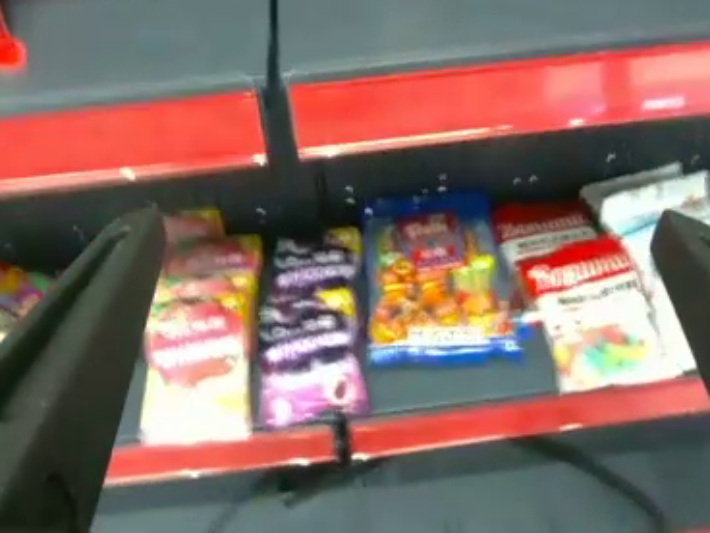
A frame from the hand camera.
The camera sees the surface at <191, 510> at a depth of 98.8 cm.
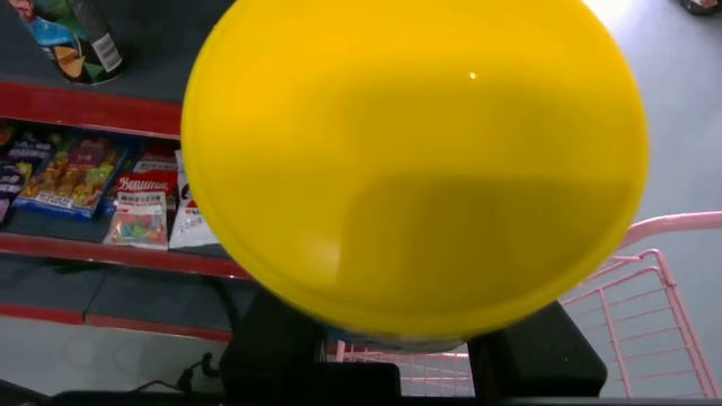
The camera sees the surface at <133, 141> at a depth of 82.9 cm.
